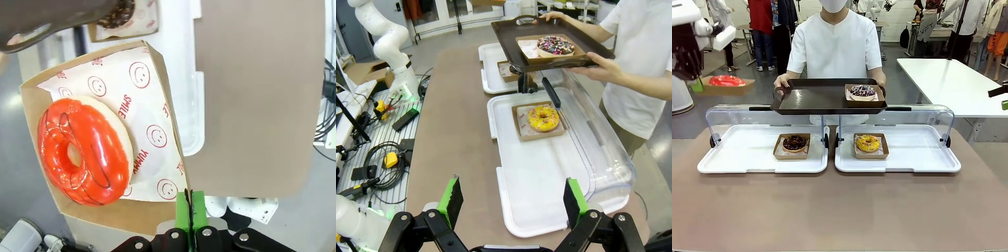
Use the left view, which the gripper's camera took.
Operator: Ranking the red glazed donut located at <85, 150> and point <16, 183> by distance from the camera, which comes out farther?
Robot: point <16, 183>
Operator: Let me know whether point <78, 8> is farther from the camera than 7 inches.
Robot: yes
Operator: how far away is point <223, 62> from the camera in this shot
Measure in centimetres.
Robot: around 43.0 centimetres
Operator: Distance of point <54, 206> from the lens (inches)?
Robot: around 82.6 inches
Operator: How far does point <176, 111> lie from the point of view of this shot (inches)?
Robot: around 19.0 inches
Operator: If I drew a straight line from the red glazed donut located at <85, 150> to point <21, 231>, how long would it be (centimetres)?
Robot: around 294.7 centimetres
